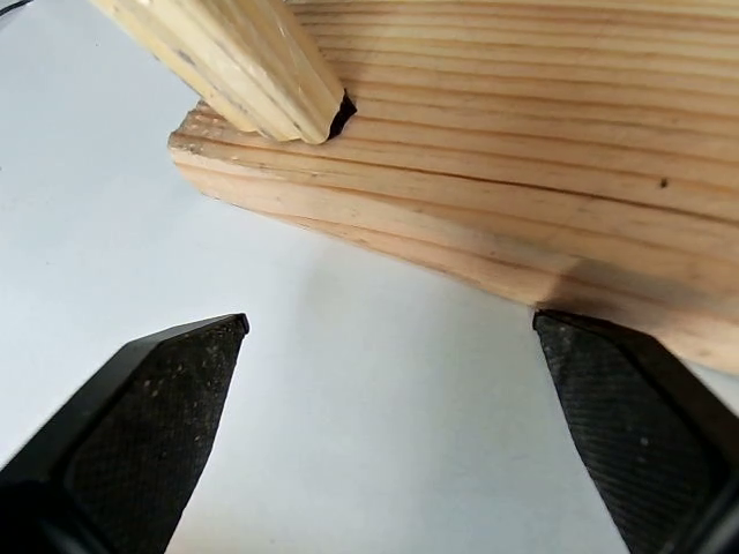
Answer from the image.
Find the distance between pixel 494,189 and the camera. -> 87 mm
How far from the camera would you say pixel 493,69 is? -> 104 mm
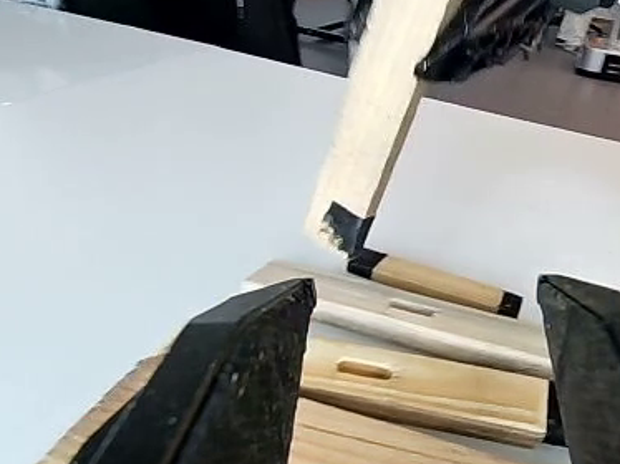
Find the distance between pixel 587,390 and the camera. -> 68 mm
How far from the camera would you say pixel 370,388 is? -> 257 mm
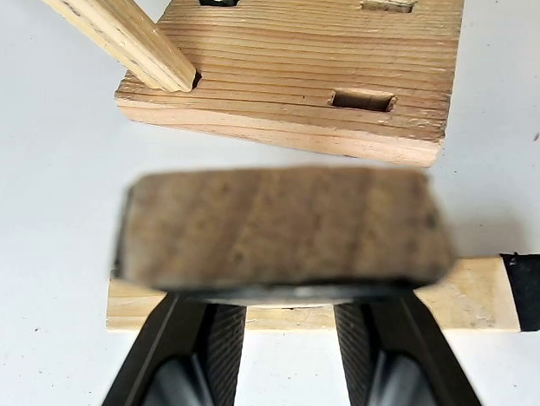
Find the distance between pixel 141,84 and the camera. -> 195 mm
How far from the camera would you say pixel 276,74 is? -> 177 mm
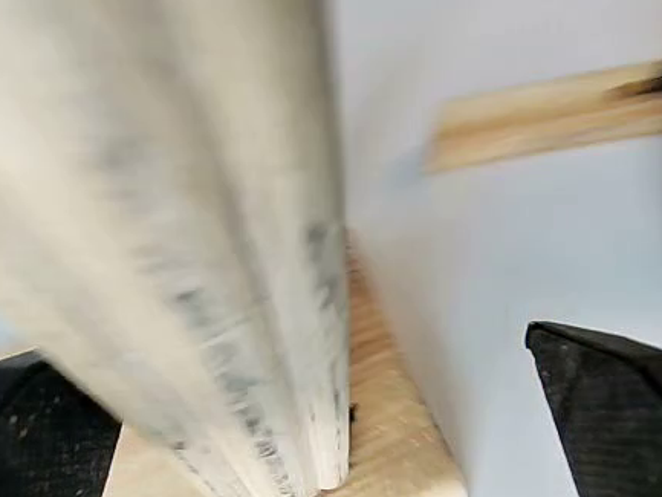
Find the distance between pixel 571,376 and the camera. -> 81 mm
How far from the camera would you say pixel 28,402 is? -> 60 mm
